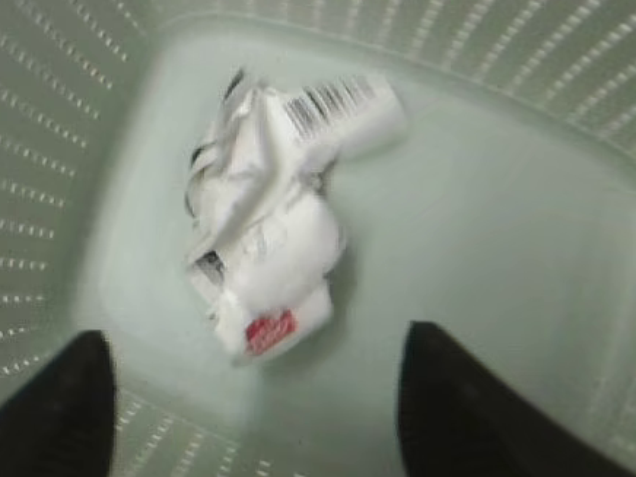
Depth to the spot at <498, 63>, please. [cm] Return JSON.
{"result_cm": 19.4}

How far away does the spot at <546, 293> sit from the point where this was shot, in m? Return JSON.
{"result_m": 0.219}

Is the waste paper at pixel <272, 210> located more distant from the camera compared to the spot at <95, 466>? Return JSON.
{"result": true}

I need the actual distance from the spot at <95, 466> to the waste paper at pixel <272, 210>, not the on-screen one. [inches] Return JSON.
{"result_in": 4.7}

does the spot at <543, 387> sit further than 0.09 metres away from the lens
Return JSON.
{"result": true}

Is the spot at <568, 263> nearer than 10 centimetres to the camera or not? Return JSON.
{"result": false}

